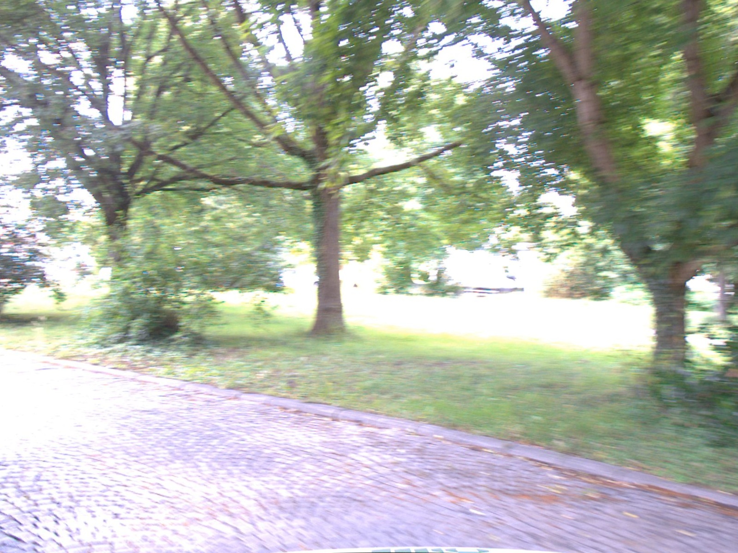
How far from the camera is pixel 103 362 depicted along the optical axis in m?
11.2

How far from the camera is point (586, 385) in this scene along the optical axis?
30.4ft

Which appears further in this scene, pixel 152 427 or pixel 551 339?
pixel 551 339

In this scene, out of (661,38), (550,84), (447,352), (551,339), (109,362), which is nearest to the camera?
(661,38)

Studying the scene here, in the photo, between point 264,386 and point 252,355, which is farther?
point 252,355

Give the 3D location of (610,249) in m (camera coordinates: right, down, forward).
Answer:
(2.10, -0.22, 6.41)

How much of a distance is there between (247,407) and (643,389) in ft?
13.7

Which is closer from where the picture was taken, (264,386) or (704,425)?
(704,425)

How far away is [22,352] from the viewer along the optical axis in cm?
1228

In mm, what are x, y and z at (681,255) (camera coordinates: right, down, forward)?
(2631, -172, 6192)

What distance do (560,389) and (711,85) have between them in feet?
12.1

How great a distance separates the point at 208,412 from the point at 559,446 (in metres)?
3.63

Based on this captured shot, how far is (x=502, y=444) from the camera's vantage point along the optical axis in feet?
20.6

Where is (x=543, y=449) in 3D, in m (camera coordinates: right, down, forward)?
(1.42, 1.35, 6.06)

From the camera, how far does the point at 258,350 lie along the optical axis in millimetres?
12242

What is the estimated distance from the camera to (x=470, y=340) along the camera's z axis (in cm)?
1662

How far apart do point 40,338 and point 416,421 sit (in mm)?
9264

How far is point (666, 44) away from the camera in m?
4.26

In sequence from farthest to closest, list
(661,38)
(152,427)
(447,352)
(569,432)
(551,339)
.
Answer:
(551,339) > (447,352) > (152,427) > (569,432) > (661,38)

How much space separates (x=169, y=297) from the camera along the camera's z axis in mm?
12724

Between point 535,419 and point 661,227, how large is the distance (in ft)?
7.30

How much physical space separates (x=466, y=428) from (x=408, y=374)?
339cm

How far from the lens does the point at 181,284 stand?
40.9 feet
